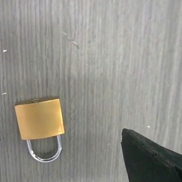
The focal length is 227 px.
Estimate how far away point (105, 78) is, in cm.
19.2
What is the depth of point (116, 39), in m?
0.185
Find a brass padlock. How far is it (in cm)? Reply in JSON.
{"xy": [40, 119], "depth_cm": 18.2}
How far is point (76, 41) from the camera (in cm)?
18.3
